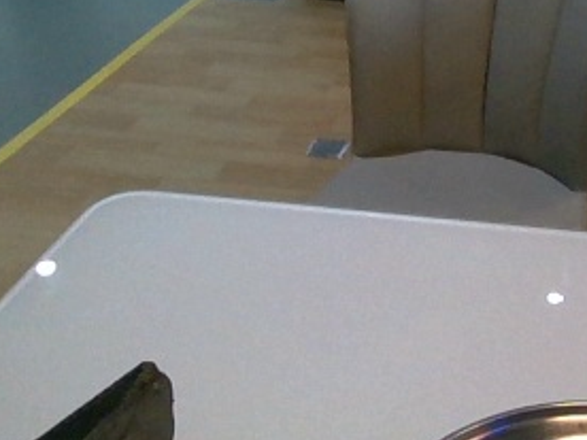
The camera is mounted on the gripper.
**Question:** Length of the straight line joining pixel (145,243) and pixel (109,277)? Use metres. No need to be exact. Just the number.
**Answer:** 0.06

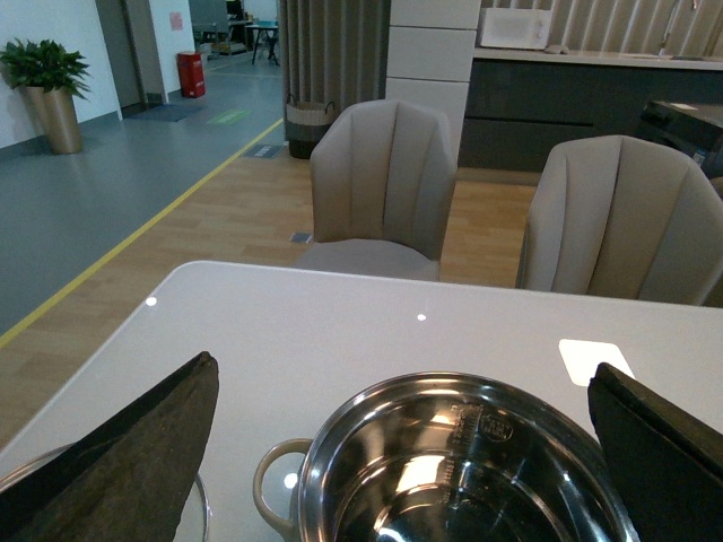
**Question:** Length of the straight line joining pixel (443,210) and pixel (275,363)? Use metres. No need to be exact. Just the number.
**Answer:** 0.91

